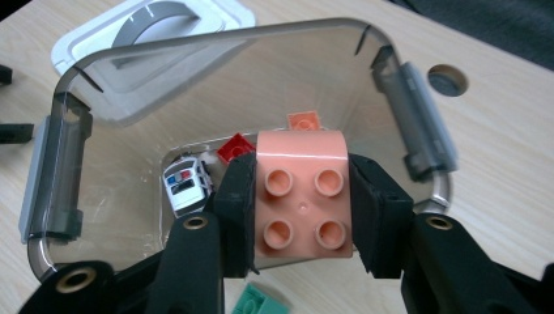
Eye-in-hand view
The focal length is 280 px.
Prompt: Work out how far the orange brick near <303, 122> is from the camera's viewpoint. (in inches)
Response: 11.6 inches

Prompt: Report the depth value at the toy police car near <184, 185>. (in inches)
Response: 9.9 inches

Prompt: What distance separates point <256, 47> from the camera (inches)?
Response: 8.5 inches

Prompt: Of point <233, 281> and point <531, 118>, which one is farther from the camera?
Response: point <531, 118>

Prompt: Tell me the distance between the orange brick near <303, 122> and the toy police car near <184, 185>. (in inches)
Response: 5.2 inches

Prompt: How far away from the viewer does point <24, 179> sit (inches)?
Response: 11.9 inches

